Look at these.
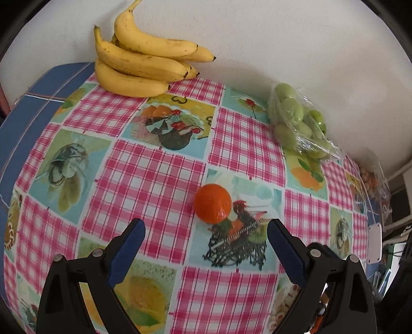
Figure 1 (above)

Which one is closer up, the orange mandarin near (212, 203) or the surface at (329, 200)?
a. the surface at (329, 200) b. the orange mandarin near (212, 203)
b. the orange mandarin near (212, 203)
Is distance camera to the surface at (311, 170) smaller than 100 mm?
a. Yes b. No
b. No
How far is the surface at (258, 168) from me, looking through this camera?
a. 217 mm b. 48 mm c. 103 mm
a. 217 mm
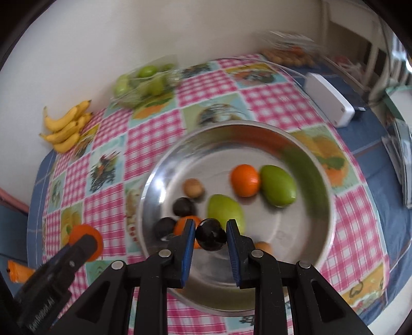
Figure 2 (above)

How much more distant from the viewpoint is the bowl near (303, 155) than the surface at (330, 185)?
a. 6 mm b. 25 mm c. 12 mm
b. 25 mm
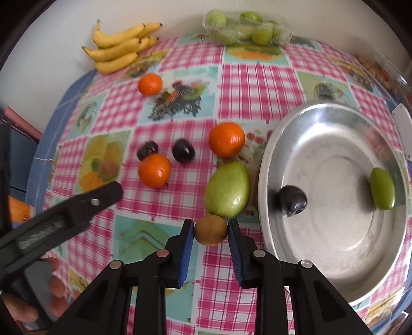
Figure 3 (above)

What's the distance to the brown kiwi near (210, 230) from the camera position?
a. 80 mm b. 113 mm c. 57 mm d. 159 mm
b. 113 mm
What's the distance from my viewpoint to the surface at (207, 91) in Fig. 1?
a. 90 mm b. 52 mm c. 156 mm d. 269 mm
d. 269 mm
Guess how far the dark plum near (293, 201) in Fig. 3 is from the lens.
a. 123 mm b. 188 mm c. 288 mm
a. 123 mm
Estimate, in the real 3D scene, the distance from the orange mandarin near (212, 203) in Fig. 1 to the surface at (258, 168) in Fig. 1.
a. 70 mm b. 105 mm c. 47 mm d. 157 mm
b. 105 mm
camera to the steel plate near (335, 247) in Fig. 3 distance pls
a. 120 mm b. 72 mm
a. 120 mm
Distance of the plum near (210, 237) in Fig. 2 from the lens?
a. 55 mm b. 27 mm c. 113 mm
c. 113 mm
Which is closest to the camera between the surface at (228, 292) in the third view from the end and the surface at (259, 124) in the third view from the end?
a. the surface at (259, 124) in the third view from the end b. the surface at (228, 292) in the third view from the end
b. the surface at (228, 292) in the third view from the end
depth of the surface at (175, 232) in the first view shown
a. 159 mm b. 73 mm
a. 159 mm
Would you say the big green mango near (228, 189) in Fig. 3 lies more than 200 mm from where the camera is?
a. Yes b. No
b. No
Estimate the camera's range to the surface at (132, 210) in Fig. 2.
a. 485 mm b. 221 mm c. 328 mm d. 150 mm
b. 221 mm
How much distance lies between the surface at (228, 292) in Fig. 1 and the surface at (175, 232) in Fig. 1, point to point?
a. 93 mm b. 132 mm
a. 93 mm
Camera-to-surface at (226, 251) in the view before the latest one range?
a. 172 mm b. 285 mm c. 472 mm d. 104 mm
a. 172 mm
